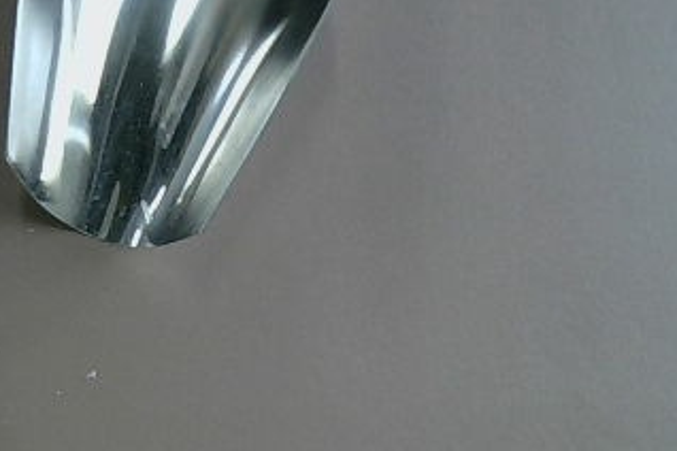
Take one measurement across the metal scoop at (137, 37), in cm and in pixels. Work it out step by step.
Physical span: about 8.8 cm
Endpoints: (18, 28), (302, 51)
Span in the image = sqrt((302 - 18)^2 + (51 - 28)^2) = 285 px
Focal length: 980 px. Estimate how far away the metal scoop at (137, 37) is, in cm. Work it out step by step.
Distance = focal length * physical span / span in the image = 980 * 8.8 / 285 = 30.3 cm
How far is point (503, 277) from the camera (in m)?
0.345
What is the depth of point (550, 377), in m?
0.347
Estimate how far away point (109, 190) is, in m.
0.323
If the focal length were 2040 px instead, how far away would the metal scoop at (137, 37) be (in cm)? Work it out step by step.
Distance = focal length * physical span / span in the image = 2040 * 8.8 / 285 = 63.0 cm
